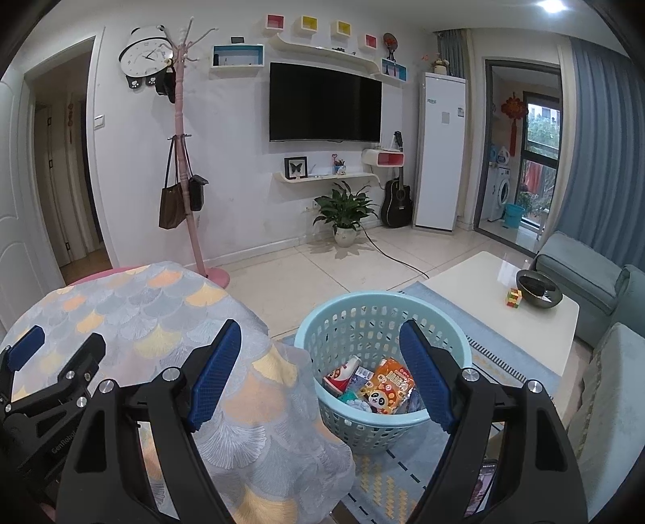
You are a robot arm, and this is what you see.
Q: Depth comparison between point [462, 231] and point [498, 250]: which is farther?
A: point [462, 231]
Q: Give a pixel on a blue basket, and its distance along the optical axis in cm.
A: [347, 319], 45 centimeters
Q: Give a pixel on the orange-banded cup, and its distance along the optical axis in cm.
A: Can't see any orange-banded cup
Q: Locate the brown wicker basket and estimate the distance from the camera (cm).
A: Brown wicker basket not found
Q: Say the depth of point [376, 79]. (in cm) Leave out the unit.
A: 181
